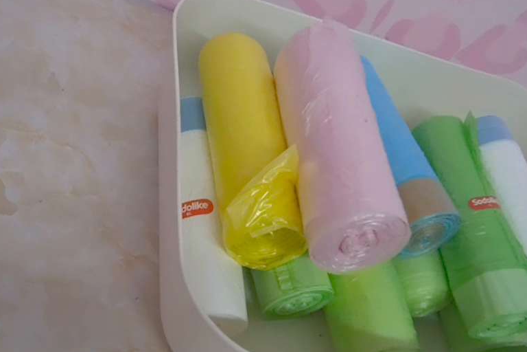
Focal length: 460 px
Pulling a string tight with the pink roll located at column 356, row 225 as the anchor and the dark green roll located at column 493, row 276 as the far end, which way does it stretch in the image, left or right?
(A) right (B) left
Answer: A
When swapping the pink roll located at column 356, row 225 and the dark green roll located at column 493, row 276, which object travels toward the right of the frame: the dark green roll located at column 493, row 276 or the pink roll located at column 356, row 225?
(A) the pink roll (B) the dark green roll
Answer: A
Want the blue roll located at column 434, row 216 farther from the image centre? Push it from which side, right or left?
(A) right (B) left
Answer: B
If you stood in front of the camera, facing it, which way, right or left, would you turn your head to look straight at the blue roll located at column 434, row 216?
(A) left (B) right
Answer: A
If pixel rows were numbered from the bottom of the photo upward, which of the blue roll located at column 434, row 216 or the dark green roll located at column 493, row 276 would sit on a higher-numbered row?
(A) the dark green roll (B) the blue roll
Answer: B
